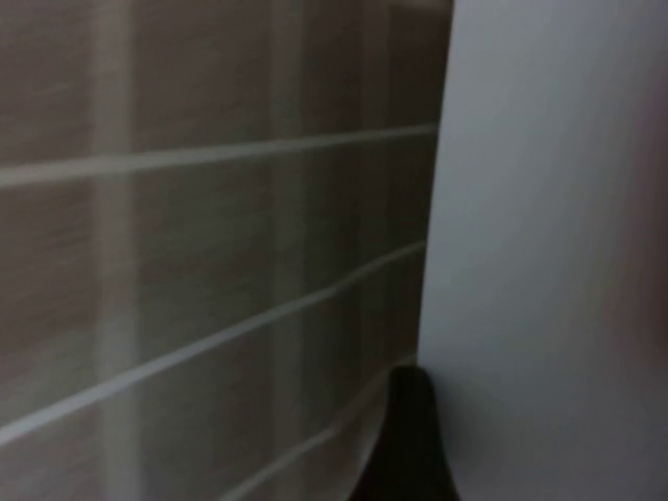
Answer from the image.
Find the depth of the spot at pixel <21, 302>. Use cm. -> 12.7
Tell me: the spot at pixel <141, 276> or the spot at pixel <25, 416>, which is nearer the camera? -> spot at pixel <25, 416>
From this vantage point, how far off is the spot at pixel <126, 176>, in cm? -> 14.6
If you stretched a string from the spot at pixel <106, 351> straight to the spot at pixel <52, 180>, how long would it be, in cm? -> 4.0
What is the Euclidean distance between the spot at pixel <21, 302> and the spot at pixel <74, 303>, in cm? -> 1.2
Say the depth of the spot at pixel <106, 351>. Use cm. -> 14.4
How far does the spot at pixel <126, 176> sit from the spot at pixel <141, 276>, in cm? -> 2.4
